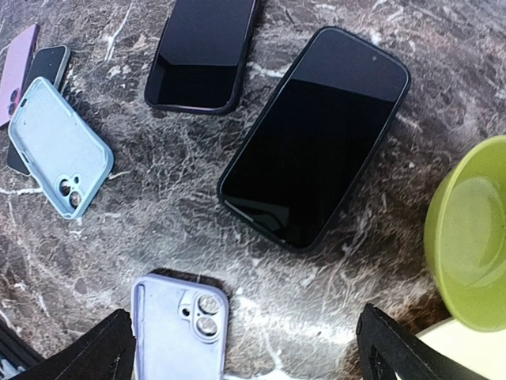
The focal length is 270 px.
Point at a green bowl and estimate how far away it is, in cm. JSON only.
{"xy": [466, 241], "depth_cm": 14.0}
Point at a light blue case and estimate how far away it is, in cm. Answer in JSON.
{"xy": [57, 146], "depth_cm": 21.0}
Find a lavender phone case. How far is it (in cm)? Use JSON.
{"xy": [178, 331], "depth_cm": 18.5}
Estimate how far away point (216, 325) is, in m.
0.180
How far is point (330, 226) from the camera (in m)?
0.161
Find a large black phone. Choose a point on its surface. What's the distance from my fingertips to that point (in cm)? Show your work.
Where the fingertips would meet: at (246, 328), depth ≈ 9.4 cm
Large black phone: at (316, 134), depth ≈ 16.4 cm
Ahead = object depth − fingertip depth = 16.4 − 9.4 = 7.0 cm
Right of the fingertips ≈ 4.4 cm
Down from the fingertips ≈ -8.7 cm
Distance = √(ahead² + right² + down²) = √(7.0² + 4.4² + (-8.7)²) = 12.0 cm
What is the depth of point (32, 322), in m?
0.226
